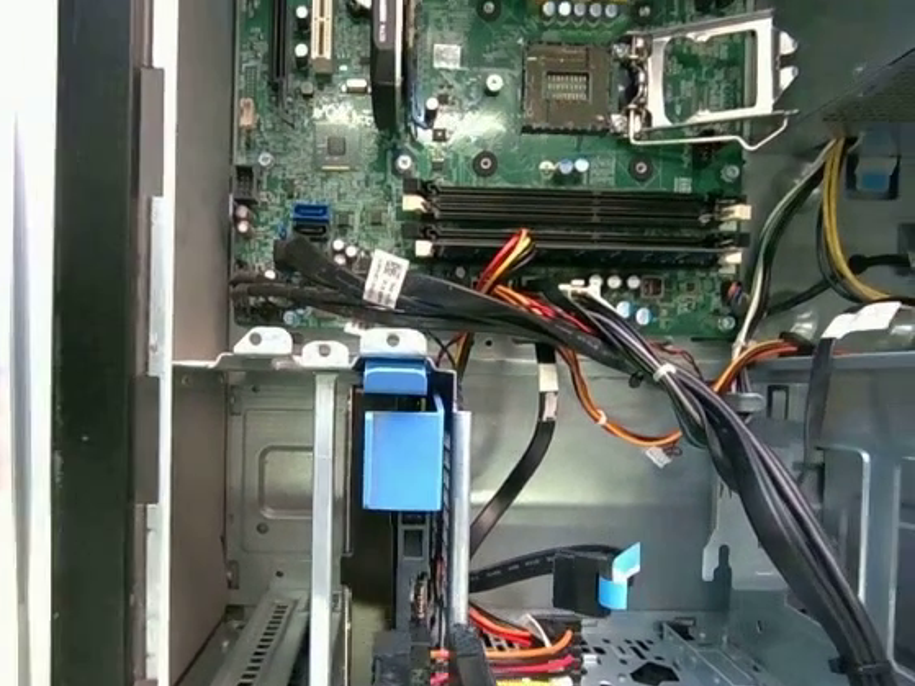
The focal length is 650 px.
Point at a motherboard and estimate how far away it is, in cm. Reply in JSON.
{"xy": [421, 126], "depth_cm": 30.8}
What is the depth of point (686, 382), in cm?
25.0
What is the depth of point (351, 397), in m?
0.176
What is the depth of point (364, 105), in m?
0.309
